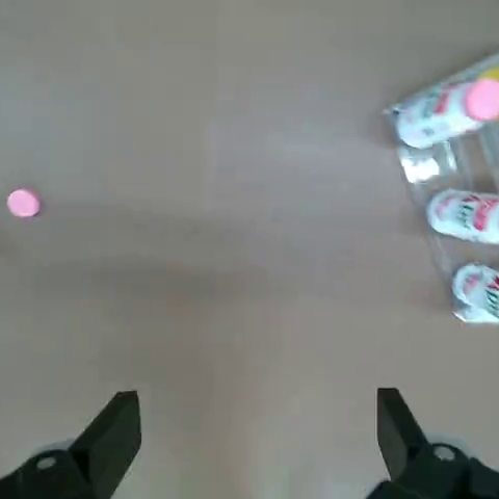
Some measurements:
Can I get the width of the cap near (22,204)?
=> Approx. 2.0 in
